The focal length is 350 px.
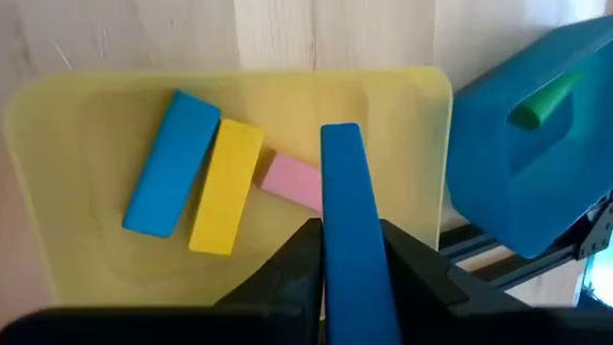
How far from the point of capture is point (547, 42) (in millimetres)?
271

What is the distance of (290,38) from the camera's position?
0.670 ft

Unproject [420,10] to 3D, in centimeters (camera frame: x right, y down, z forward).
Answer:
(7.8, -11.0, 23.5)

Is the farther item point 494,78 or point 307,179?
point 494,78

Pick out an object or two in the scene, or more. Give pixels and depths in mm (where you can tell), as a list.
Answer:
- blue block [173,161]: 178 mm
- yellow block [225,185]: 190 mm
- yellow tray [72,124]: 171 mm
- teal tray [586,135]: 327 mm
- green cylinder [542,99]
- long blue bar [348,226]: 88 mm

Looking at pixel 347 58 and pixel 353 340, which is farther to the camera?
pixel 347 58

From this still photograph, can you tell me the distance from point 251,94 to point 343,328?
160 millimetres

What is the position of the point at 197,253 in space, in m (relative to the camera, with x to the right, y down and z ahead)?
(-0.066, 0.049, 0.213)

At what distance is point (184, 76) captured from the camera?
0.186m

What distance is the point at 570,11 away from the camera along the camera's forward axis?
29.7 cm

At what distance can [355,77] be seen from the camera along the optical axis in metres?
0.228

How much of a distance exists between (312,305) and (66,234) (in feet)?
0.557

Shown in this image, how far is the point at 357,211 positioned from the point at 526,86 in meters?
0.186

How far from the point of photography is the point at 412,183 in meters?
0.232

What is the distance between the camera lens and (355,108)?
0.234 metres

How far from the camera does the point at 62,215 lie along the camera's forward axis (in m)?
0.180

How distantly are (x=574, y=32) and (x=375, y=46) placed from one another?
0.542ft
